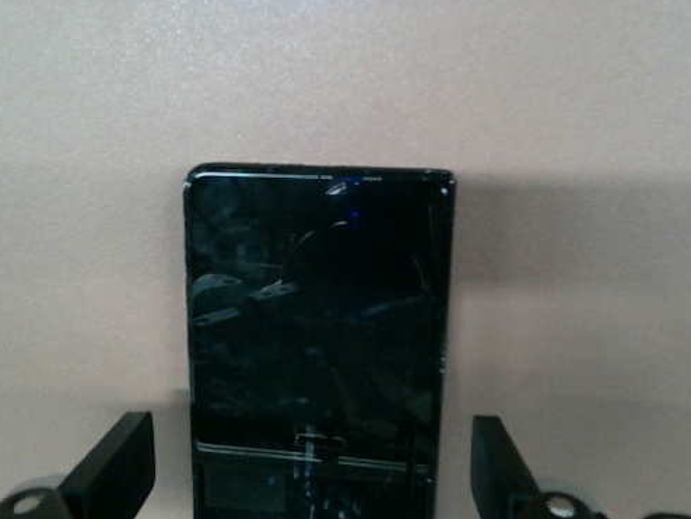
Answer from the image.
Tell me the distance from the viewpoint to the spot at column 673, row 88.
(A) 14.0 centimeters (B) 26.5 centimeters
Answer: (A) 14.0 centimeters
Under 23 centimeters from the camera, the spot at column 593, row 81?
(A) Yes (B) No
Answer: (A) Yes
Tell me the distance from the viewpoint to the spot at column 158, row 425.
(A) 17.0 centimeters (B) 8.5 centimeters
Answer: (A) 17.0 centimeters
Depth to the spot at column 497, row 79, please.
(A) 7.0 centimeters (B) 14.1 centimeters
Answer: (B) 14.1 centimeters
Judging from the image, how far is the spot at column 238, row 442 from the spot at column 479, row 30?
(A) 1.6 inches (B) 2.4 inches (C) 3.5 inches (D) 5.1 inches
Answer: (D) 5.1 inches
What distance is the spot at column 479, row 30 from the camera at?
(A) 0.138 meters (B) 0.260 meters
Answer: (A) 0.138 meters
